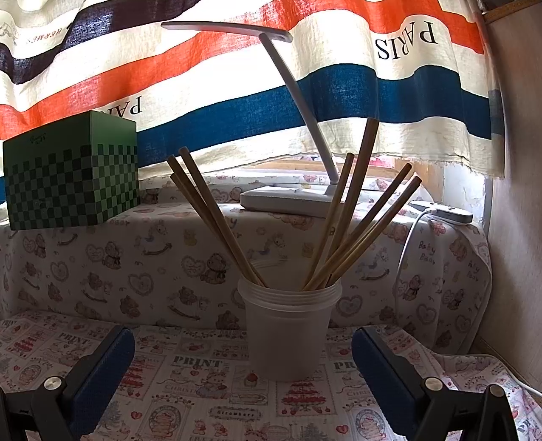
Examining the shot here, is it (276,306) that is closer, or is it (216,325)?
(276,306)

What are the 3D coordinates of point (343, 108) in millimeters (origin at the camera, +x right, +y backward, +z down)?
(81, -263, -125)

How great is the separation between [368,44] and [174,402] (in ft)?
1.44

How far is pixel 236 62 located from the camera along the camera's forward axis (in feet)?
1.11

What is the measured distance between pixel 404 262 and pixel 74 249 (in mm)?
429

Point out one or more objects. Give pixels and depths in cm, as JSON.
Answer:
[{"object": "translucent white cup", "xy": [289, 327], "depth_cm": 20.2}, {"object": "printed tablecloth", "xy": [201, 425], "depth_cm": 15.8}, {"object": "white desk lamp", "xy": [286, 197], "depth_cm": 29.2}]

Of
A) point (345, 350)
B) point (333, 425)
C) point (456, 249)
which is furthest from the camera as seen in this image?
point (456, 249)

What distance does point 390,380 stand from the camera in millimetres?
68

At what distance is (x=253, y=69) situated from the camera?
0.34 m

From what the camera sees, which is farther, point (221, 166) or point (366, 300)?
point (221, 166)

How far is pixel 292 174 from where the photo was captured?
1.314 feet

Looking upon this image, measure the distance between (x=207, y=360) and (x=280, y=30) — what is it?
0.41m

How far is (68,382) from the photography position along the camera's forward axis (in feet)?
0.16

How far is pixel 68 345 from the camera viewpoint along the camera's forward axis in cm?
22.3

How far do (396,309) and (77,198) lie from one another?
1.396 ft

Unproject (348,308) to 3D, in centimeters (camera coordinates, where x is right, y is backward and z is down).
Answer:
(10.2, -31.1, 11.0)

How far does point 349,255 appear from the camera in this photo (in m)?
0.20

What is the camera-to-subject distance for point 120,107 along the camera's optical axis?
0.37m
